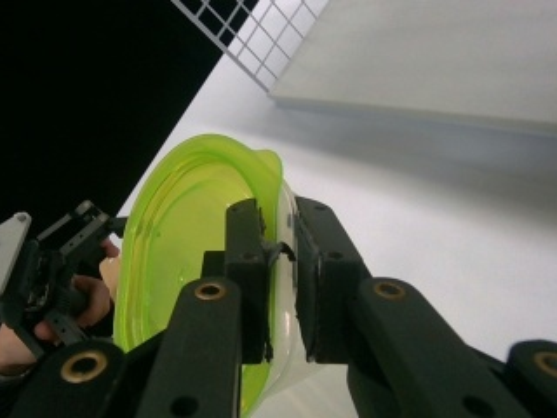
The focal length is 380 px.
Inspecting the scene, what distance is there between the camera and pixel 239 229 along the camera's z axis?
0.093 meters

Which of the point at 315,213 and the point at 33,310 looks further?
the point at 33,310

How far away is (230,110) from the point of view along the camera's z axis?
44.1 centimetres

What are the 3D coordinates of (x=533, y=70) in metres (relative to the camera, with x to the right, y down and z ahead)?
(0.131, -0.072, 0.208)

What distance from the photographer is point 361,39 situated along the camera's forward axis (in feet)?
1.039

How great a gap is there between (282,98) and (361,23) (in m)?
0.090

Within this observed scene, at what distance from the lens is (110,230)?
1.025 ft

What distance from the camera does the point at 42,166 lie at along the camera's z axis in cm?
102.9

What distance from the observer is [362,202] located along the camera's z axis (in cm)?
26.0

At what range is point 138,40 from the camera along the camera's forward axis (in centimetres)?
105.3

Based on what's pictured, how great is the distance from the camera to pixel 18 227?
0.269m

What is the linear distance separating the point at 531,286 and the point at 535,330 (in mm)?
19

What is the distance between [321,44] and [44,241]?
11.79 inches

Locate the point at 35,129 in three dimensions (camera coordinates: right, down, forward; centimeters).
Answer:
(-67.5, -22.1, 98.7)

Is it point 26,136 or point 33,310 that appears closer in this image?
point 33,310

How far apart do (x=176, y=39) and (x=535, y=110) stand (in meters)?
1.108

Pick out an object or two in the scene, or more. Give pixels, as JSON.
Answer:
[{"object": "bowl", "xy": [180, 227]}]

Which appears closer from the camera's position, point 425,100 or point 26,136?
point 425,100
